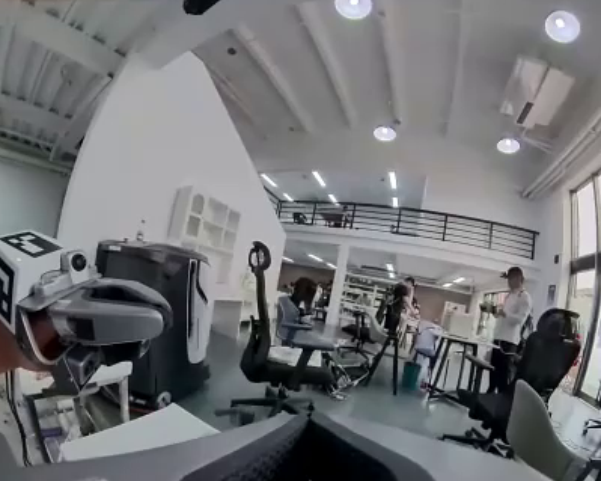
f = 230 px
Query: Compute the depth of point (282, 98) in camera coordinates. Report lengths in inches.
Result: 249.2 inches
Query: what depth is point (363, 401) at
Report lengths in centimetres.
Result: 173.9 centimetres
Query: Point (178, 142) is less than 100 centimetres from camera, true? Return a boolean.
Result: False
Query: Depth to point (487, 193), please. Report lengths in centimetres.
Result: 535.3 centimetres
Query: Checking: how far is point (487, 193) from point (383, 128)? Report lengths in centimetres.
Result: 339.8 centimetres
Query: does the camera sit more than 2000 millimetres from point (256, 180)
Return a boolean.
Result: True
